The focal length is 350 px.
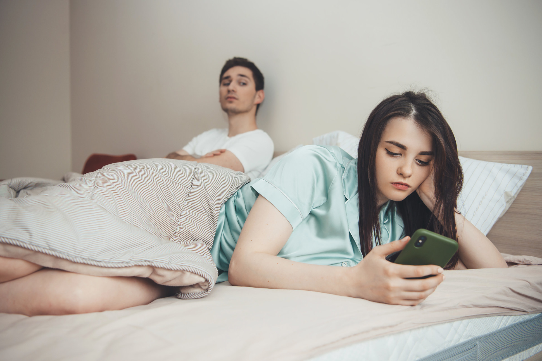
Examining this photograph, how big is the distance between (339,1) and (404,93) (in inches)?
35.7

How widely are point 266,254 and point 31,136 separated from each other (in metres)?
4.07

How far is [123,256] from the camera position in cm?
61

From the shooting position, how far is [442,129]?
854 mm

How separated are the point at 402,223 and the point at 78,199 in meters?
0.85

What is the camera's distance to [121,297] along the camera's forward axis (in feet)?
2.09

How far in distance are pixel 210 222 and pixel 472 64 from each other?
1.06m

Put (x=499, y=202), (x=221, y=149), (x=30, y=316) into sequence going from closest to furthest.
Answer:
(x=30, y=316)
(x=499, y=202)
(x=221, y=149)

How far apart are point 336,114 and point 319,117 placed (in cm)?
10

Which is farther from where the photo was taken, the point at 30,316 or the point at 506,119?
the point at 506,119

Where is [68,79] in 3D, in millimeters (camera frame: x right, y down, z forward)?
(-2335, -1165, 3915)

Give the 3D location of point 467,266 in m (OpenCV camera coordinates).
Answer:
(0.55, 0.24, 0.98)

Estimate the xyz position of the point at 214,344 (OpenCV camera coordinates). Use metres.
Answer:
(-0.08, 0.23, 0.49)

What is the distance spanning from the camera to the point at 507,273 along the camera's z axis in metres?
0.84

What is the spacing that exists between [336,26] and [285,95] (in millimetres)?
439

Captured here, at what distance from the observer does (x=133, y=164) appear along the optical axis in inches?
35.0

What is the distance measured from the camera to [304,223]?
883mm

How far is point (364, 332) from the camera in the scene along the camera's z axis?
564mm

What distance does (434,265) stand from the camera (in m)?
0.62

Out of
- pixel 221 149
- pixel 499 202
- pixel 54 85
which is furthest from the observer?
pixel 54 85

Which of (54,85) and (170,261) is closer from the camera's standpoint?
(170,261)

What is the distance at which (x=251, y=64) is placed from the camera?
6.35 feet

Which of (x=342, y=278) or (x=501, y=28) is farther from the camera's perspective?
(x=501, y=28)
